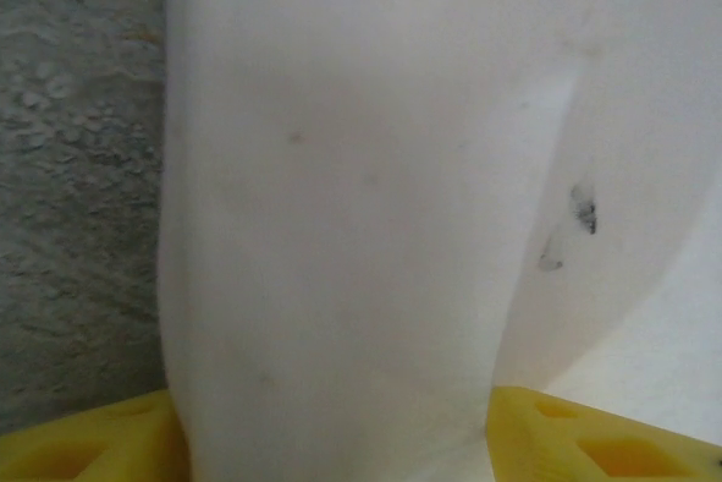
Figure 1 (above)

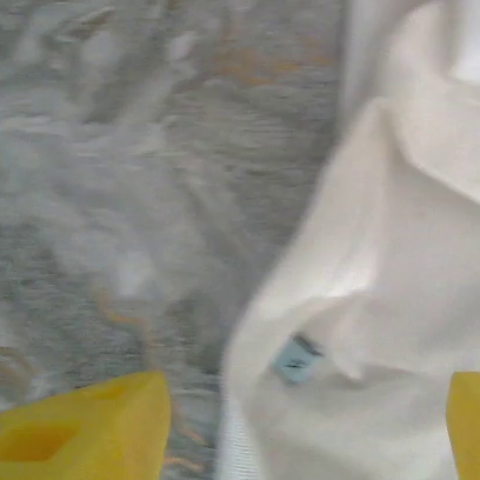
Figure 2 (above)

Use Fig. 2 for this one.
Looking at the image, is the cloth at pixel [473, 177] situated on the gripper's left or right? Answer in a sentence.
The cloth at pixel [473, 177] is positioned to the gripper's right.

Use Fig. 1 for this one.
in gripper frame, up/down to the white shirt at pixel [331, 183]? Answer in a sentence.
In the wrist view, the vertical jog that puts the tool tip in line with the white shirt at pixel [331, 183] is 3.9 centimeters up.

